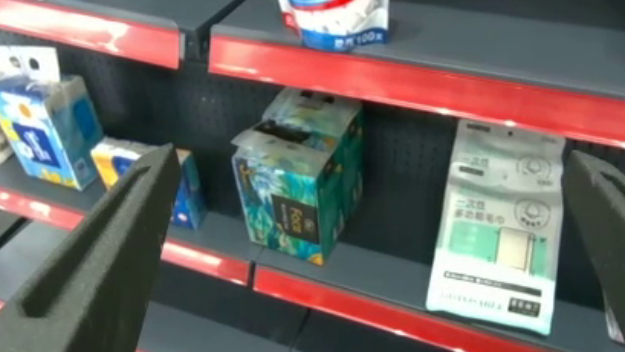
### Which is the far one, point (534, 159) or point (129, 74)?
Point (129, 74)

### Nearer to camera: point (443, 282), or point (385, 91)?
Point (385, 91)

### How far from the camera would you say point (479, 89) is? A rough figure will do.
45 centimeters

